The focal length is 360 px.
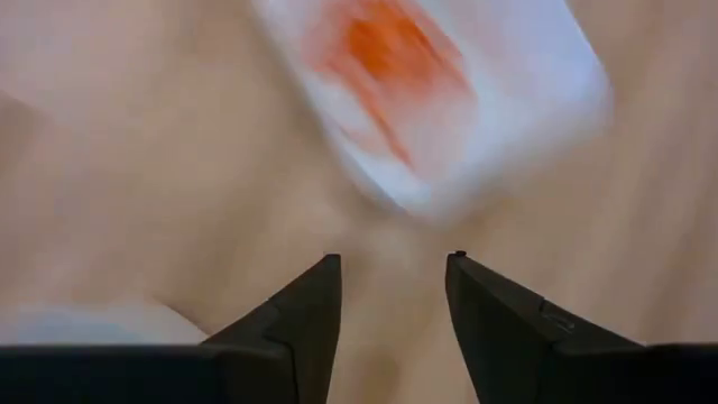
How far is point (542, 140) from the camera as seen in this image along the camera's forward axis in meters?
0.272

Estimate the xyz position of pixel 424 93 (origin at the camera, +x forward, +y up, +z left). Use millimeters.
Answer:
(256, 79, -44)

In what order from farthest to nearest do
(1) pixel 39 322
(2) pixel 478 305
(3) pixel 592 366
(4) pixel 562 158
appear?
(4) pixel 562 158
(1) pixel 39 322
(2) pixel 478 305
(3) pixel 592 366

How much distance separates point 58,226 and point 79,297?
4.4 centimetres

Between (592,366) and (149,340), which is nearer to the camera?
(592,366)

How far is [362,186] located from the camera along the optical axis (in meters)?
0.244

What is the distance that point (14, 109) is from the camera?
212 millimetres

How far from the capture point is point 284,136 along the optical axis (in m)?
0.239

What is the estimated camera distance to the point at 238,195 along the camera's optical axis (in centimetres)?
23.0

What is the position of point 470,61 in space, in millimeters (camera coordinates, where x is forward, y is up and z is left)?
(264, 106, -79)

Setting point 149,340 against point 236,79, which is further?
point 236,79

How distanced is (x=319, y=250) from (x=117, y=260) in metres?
0.120

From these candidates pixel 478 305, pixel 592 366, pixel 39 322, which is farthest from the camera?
pixel 39 322

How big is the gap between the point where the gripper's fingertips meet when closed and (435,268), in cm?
14.7

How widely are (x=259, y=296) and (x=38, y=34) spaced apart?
0.683 ft

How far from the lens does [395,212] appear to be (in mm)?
247

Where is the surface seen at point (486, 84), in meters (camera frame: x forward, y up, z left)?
(0.266, 0.089, -0.091)

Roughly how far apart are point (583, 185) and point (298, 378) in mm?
282

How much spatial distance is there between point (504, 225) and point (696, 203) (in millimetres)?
171

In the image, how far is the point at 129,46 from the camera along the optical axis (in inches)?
8.92

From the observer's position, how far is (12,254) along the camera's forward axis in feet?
0.676

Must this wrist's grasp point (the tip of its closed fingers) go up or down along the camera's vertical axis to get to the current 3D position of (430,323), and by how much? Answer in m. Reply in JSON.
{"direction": "down", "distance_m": 0.061}

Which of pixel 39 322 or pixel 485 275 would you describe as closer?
pixel 485 275

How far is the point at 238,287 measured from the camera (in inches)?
8.87

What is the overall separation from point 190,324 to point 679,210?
0.370 meters

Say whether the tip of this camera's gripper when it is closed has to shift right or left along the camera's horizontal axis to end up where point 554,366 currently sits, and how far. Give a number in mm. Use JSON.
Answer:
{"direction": "right", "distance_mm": 20}

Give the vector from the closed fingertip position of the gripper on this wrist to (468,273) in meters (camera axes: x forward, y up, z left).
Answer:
(-0.019, 0.002, -0.016)
